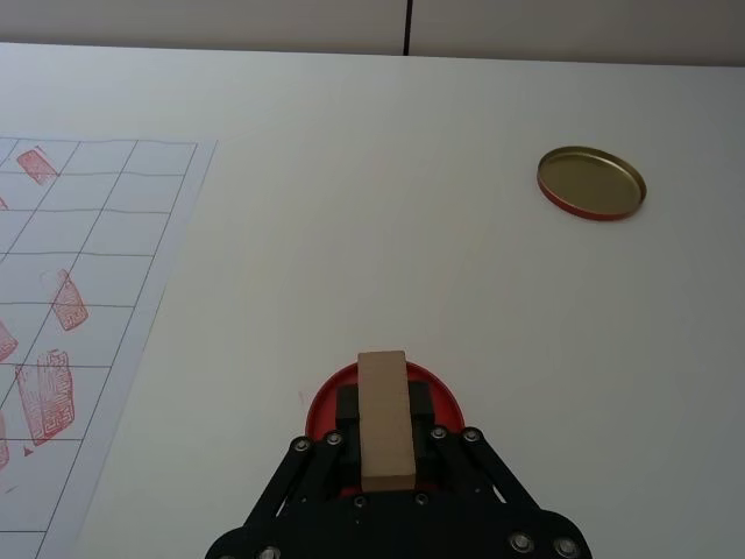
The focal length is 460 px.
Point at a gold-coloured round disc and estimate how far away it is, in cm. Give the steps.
Pixel: (590, 181)
Edges: (536, 170), (645, 197)
Apparent size = √((645 - 536)² + (197 - 170)²) = 112 px
Actual size ≈ 6.7 cm
Depth = focal length · actual size / apparent size = 460 · 6.7 / 112 = 27.5 cm
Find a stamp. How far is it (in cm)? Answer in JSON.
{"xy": [388, 425], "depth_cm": 15.3}
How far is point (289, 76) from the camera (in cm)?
35.9
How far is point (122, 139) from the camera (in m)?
0.306
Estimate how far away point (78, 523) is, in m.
0.169
